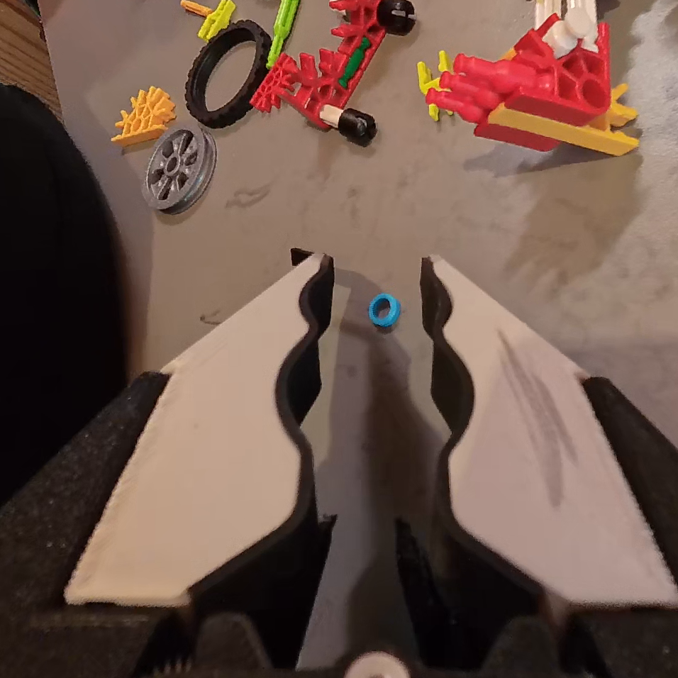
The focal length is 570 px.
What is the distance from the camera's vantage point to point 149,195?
243 millimetres

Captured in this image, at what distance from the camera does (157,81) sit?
0.894ft

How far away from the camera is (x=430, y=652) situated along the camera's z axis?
13.6cm

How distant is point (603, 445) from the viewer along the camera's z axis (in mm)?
80

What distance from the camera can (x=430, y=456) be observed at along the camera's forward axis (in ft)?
0.484

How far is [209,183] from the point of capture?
230 mm

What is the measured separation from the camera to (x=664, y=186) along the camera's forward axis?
4.95 inches

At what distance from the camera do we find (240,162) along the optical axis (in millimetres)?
222

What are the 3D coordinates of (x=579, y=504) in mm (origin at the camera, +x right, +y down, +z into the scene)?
(31, 21, 72)

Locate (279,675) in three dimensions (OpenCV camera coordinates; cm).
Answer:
(-0.5, 3.1, 5.4)

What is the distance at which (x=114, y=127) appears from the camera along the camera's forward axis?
286mm
